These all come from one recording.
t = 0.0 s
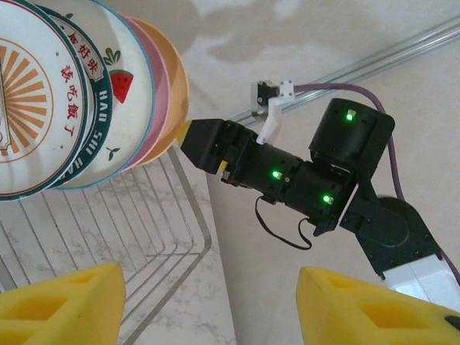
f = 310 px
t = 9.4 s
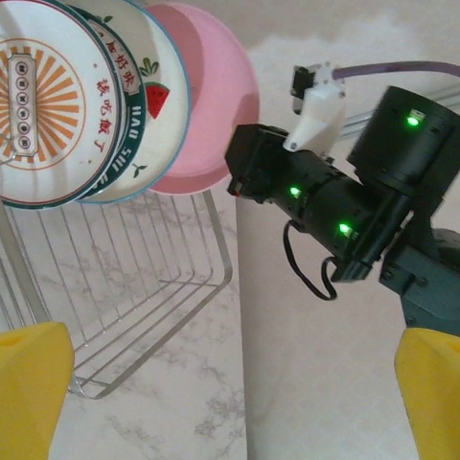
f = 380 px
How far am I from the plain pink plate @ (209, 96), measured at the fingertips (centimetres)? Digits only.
35.0
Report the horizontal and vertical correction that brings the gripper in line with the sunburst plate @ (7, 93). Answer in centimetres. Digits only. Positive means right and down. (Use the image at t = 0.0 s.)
(-19.0, -0.9)
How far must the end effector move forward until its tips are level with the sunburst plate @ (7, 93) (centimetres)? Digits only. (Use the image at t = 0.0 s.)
21.1
